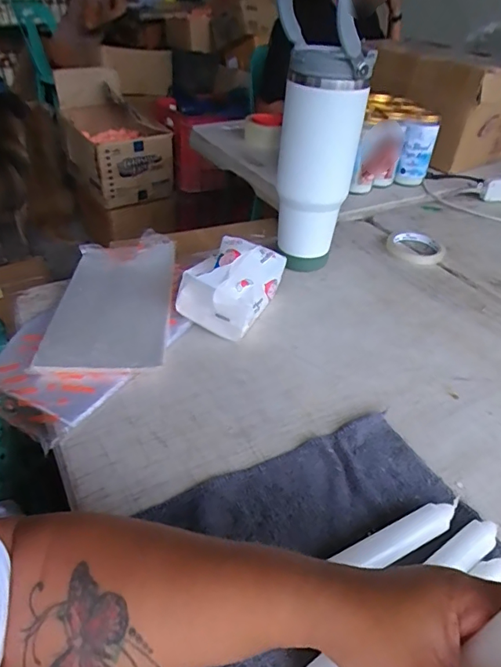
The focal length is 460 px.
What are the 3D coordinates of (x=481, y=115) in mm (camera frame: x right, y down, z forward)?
(490, -463, 975)

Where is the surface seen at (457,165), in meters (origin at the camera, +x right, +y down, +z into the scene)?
(0.476, -0.388, 1.060)

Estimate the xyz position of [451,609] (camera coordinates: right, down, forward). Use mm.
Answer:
(96, 132, 219)

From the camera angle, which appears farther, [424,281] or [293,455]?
[424,281]

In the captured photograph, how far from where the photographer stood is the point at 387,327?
0.586 meters

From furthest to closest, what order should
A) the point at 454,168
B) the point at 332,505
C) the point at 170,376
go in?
the point at 454,168 > the point at 170,376 > the point at 332,505

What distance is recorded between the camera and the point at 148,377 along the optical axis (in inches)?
18.90

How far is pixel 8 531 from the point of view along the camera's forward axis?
11.43 inches

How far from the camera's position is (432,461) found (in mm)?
429

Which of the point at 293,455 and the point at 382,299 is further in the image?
the point at 382,299

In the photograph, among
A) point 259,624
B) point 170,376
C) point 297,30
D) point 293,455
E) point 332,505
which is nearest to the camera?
point 259,624

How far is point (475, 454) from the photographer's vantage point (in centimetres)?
43.9

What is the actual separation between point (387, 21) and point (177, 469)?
180.7cm

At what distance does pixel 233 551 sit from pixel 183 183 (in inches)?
73.17

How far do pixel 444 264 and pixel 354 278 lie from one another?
0.538ft

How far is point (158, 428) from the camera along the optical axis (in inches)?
17.11

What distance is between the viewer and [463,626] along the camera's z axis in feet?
0.708

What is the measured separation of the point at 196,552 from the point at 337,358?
30.3 centimetres

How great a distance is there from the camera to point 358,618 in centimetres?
22.3

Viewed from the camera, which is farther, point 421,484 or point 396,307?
point 396,307

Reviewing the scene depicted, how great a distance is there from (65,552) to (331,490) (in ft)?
0.699

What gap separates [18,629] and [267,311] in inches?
16.38

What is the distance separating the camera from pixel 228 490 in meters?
0.381
